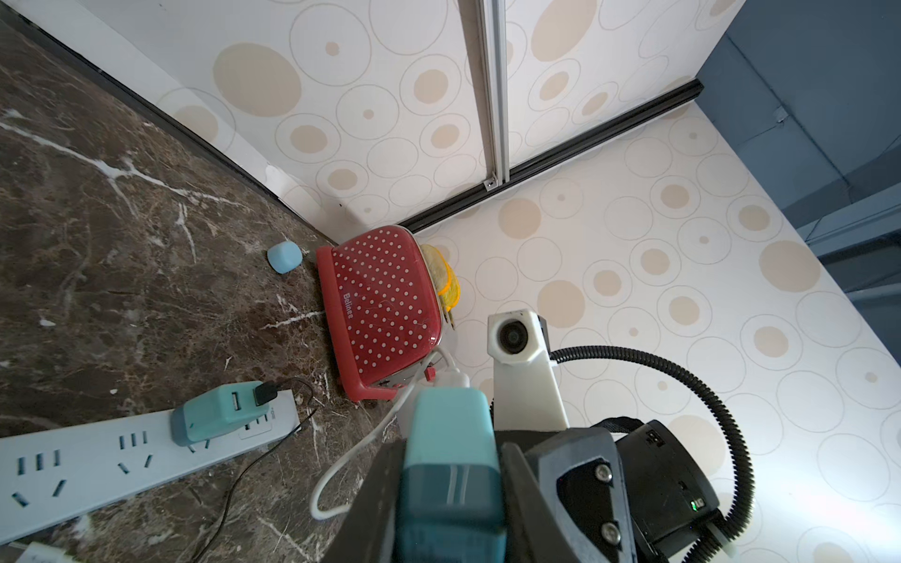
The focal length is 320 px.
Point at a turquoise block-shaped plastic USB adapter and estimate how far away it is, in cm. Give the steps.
Location: (223, 409)
Endpoints: (210, 390), (225, 433)
Size in pixels = √((225 − 210)² + (433 − 390)²) = 46 px
Actual size ≈ 3.0 cm
Distance from the camera = focal length × actual size ÷ size in pixels = 320 × 3.0 ÷ 46 = 20.9 cm
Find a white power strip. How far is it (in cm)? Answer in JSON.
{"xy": [117, 462], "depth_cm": 18.7}
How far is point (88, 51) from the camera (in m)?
0.33
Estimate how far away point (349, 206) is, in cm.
72.1
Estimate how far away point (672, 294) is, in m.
0.69
